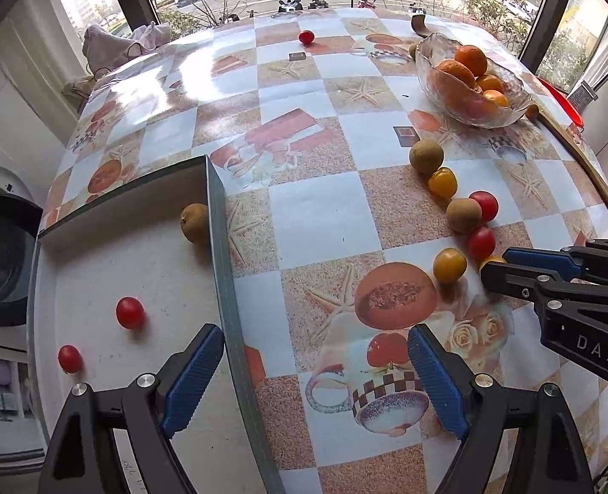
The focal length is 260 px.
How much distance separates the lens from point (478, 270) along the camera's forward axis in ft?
0.494

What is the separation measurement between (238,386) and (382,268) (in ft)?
0.356

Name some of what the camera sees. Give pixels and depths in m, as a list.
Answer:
- grey tray (224, 262): 0.153 m
- kiwi (194, 221): 0.153 m

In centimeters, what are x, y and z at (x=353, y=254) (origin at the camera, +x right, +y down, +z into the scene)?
(3.1, 0.5, 16.3)

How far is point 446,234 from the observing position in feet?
0.531

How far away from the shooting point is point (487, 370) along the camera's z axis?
0.126 m

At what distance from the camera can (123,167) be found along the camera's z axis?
0.708 ft

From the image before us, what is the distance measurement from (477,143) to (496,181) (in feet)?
0.146

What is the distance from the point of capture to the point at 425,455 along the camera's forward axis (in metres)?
0.111

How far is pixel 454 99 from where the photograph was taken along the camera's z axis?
0.565ft

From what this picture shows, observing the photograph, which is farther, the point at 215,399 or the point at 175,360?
the point at 215,399

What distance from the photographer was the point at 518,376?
11.9cm

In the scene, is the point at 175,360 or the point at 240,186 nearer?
the point at 175,360

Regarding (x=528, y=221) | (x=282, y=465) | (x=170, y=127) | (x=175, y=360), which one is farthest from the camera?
(x=170, y=127)

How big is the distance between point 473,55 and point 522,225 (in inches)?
7.32

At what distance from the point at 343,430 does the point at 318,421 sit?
16 millimetres

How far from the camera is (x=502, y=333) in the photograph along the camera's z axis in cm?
13.3

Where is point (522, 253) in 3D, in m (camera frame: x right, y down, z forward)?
(0.140, 0.003, 0.125)
